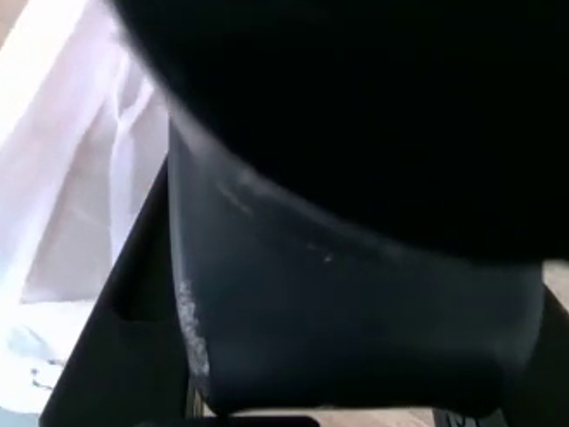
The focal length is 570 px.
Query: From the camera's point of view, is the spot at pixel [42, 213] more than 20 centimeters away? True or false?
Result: True
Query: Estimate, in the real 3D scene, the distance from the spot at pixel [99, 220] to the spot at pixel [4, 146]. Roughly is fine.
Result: Approx. 8 centimeters
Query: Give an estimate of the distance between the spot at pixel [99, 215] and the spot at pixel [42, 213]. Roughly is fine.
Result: Approx. 4 centimeters
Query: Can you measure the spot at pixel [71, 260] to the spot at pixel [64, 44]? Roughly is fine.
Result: Approx. 15 centimeters
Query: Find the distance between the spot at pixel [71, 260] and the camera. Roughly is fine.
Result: Approx. 39 centimeters
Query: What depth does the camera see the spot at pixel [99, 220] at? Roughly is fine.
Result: Approx. 39 centimeters
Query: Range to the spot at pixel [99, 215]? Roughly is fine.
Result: Approx. 39 centimeters
